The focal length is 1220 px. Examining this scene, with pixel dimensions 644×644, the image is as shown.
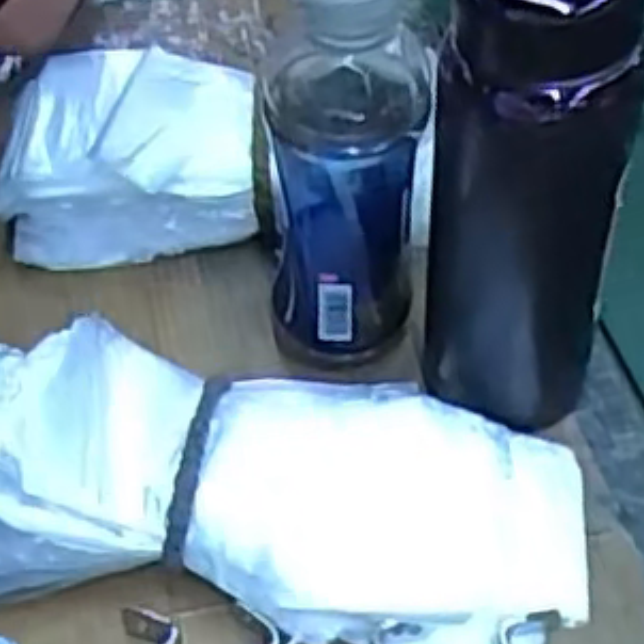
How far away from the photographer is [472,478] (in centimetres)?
53.8

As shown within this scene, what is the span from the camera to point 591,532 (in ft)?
1.840

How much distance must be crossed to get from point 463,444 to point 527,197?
12.8 cm

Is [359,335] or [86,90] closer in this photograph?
[359,335]

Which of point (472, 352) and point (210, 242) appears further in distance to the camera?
point (210, 242)

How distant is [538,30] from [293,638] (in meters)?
0.259

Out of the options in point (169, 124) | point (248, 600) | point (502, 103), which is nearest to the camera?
point (502, 103)

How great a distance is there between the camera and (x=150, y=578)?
1.740 feet

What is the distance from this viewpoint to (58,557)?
1.718ft

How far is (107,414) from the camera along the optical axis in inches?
21.54

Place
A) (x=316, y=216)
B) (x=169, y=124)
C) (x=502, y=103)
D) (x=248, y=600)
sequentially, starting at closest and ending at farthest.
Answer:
(x=502, y=103) → (x=248, y=600) → (x=316, y=216) → (x=169, y=124)

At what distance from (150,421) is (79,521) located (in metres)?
0.057

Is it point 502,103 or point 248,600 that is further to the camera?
point 248,600

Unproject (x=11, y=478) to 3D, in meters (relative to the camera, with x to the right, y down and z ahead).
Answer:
(-0.135, 0.068, 0.520)

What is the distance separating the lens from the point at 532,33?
0.434 metres

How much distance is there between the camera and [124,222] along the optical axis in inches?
25.99

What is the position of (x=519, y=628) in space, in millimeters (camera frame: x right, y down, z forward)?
(81, 127, 521)

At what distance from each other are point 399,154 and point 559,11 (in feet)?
0.332

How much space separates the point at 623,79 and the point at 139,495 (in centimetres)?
26.6

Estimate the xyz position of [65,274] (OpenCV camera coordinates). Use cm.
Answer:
(-14.2, -2.7, 66.4)

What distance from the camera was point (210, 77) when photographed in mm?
661

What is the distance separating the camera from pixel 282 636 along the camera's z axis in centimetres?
50.6

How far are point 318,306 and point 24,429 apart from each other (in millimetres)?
150
